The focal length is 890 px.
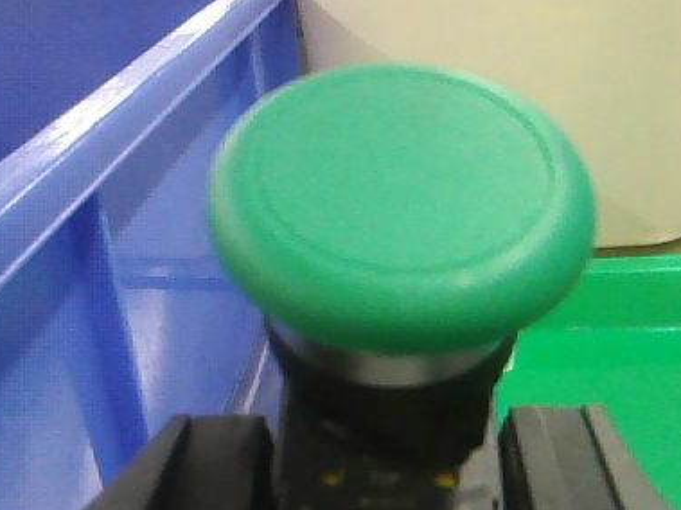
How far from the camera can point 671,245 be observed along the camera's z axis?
0.501 meters

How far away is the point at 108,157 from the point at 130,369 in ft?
0.224

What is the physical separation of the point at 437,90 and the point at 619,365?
13.31 inches

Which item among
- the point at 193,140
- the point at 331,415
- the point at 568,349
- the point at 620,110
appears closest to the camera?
the point at 331,415

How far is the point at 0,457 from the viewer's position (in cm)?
21.9

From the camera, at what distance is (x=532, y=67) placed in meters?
0.445

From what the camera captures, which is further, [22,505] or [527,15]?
[527,15]

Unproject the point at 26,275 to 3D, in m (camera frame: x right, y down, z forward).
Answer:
(-0.079, 0.005, 0.228)

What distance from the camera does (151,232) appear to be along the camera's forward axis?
312 mm

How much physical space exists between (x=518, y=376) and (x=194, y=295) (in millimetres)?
152

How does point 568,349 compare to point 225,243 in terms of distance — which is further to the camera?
point 568,349

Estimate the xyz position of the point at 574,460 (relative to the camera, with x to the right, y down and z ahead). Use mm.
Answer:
(28, 24, 104)

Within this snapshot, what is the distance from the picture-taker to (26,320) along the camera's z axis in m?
0.229

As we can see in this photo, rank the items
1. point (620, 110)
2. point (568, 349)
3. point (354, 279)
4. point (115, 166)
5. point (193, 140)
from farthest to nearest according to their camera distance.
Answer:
point (620, 110) → point (568, 349) → point (193, 140) → point (115, 166) → point (354, 279)

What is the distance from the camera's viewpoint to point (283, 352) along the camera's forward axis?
0.095 metres

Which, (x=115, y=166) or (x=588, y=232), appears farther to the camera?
(x=115, y=166)

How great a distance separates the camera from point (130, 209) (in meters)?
0.292

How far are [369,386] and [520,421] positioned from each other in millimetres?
29

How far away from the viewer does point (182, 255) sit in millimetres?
345

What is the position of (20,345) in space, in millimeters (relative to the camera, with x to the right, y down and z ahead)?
(-80, 23, 227)

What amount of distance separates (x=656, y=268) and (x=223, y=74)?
22.2cm

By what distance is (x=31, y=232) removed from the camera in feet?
0.686
